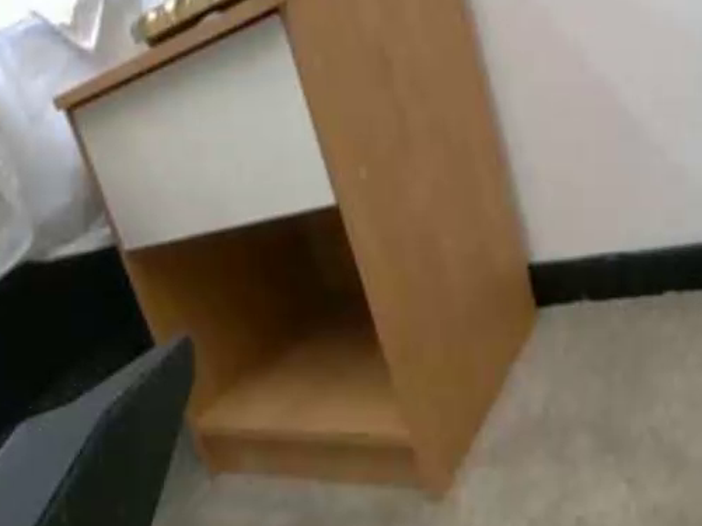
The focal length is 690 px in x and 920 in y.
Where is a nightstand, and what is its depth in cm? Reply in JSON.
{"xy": [297, 160], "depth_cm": 67.9}
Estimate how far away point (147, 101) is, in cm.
75.5
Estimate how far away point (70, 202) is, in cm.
86.1
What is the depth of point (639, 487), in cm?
66.1
